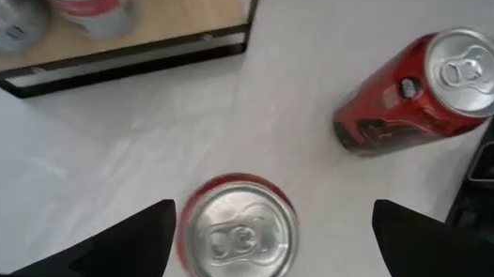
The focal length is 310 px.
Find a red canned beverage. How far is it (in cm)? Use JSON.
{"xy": [430, 96], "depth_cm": 16.5}
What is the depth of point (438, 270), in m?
0.07
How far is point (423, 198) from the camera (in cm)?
28.5
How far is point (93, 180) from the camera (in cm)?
25.3
